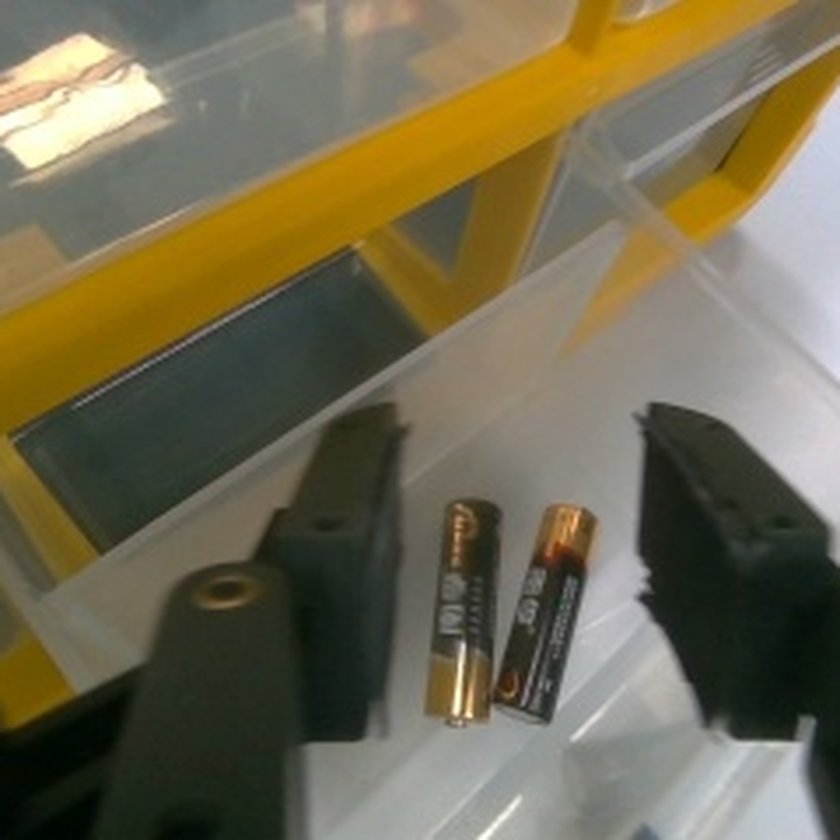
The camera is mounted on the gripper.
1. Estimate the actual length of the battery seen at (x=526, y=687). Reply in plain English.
Taking its longest dimension, the battery seen at (x=526, y=687) measures about 0.049 m.
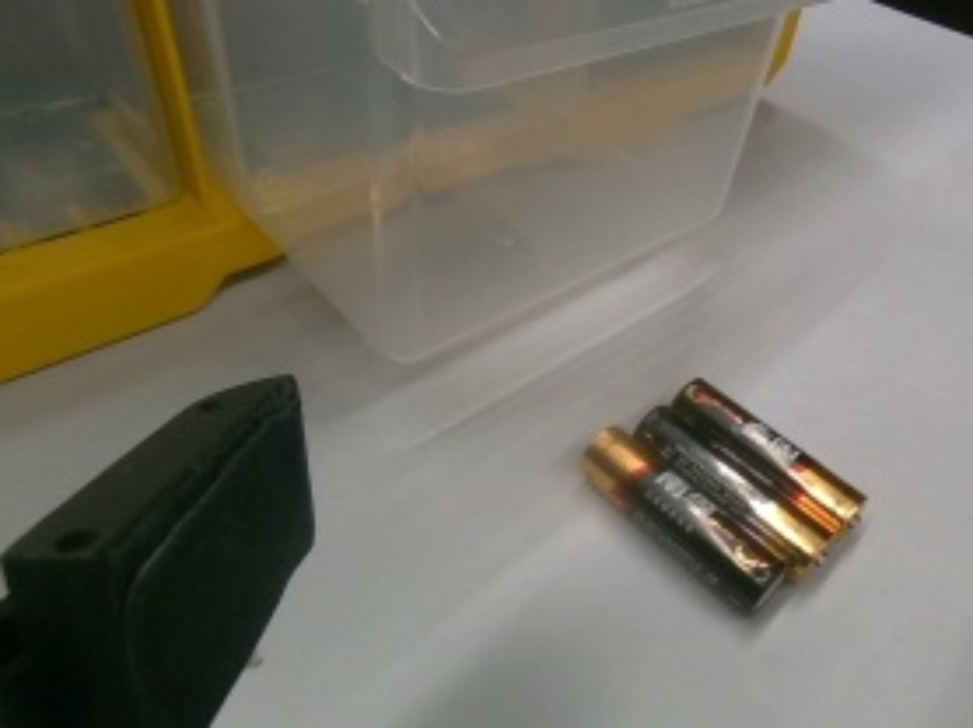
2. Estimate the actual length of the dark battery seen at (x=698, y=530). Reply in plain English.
Taking its longest dimension, the dark battery seen at (x=698, y=530) measures about 0.049 m.
